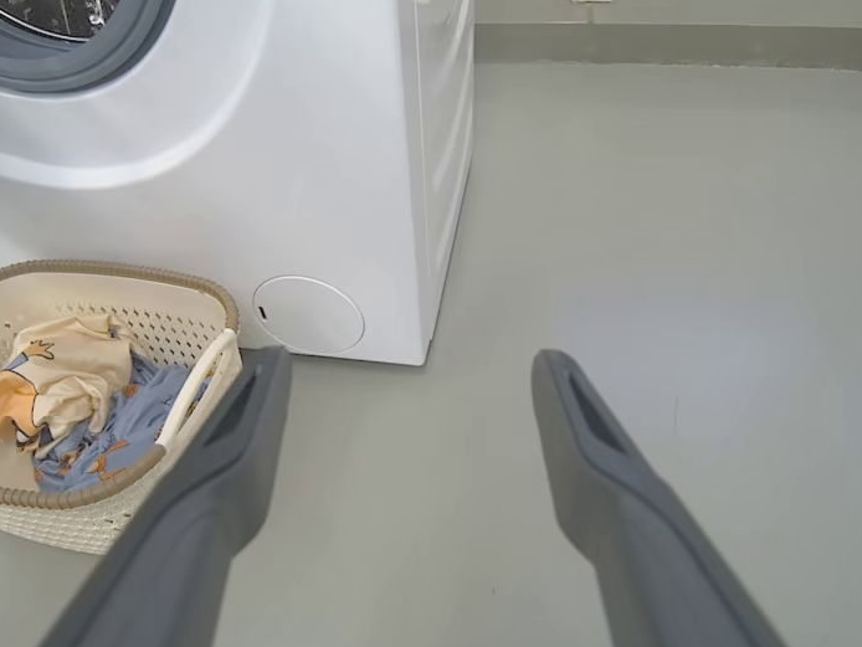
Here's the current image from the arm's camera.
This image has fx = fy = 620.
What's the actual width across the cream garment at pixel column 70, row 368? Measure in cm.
12.5 cm.
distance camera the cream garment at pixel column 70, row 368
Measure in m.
0.533 m.
